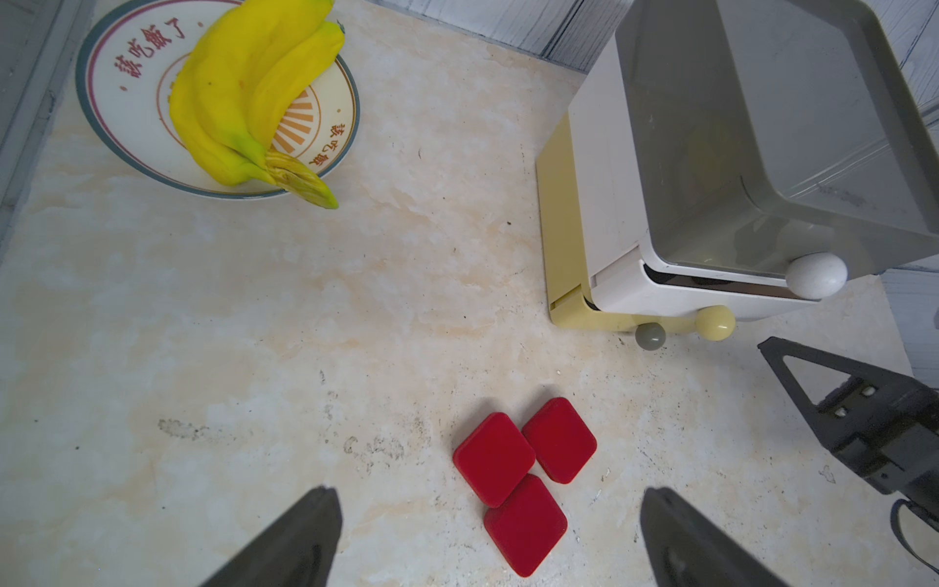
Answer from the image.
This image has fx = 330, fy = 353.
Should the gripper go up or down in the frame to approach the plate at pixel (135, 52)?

up

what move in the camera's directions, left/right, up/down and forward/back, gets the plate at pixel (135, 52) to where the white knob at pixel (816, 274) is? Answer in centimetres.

49.4 right, 17.8 down, 6.8 back

